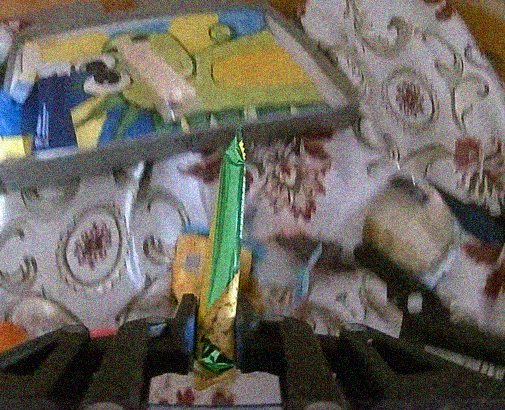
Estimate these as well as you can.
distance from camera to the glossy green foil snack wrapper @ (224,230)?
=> 13.9 centimetres
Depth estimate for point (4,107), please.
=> 29.8 centimetres
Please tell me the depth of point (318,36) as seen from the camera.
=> 43.3 centimetres
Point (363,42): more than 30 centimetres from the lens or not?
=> Yep
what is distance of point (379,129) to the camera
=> 38.2 centimetres
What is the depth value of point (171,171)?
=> 32.4 centimetres
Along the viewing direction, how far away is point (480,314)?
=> 26.8 centimetres
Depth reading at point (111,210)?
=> 29.1 centimetres
